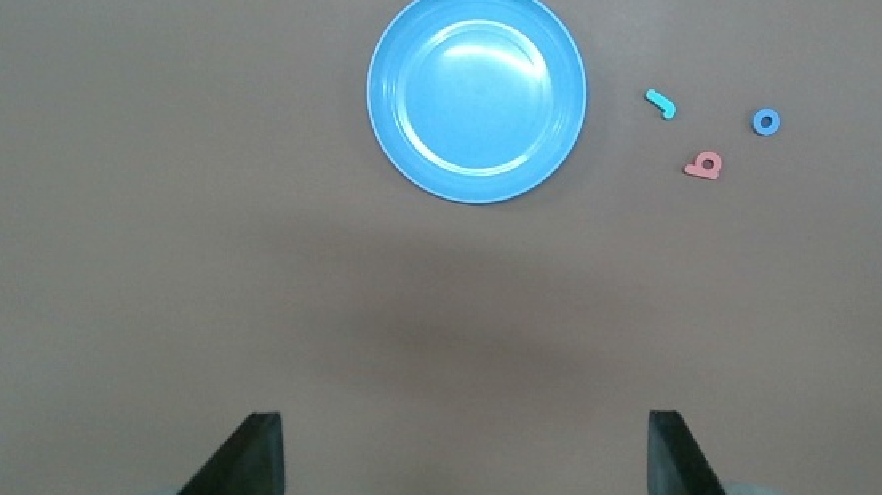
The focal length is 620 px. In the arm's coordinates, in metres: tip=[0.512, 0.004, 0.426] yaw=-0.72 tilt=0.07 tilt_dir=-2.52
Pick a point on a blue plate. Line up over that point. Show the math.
Blue plate: at (475, 80)
Going straight down, the gripper lands at: (503, 185)
Error right in the picture ≈ -0.025 m
Error up in the picture ≈ 0.097 m
Picture right, in the arm's axes = (cos(yaw), sin(yaw)) = (cos(-0.72), sin(-0.72)) = (0.752, -0.659)
Picture up, in the arm's axes = (-sin(yaw), cos(yaw)) = (0.659, 0.752)
Move = error right × picture right + error up × picture up = -0.025 × (0.752, -0.659) + 0.097 × (0.659, 0.752) = (0.045, 0.089) m
New position = tip + move = (0.512, 0.004) + (0.045, 0.089) = (0.557, 0.093) m
Length of the move = √(0.045² + 0.089²) = 0.100 m
Lined up to begin with (within 0.02 m)? 0.100 ≥ 0.02, so no
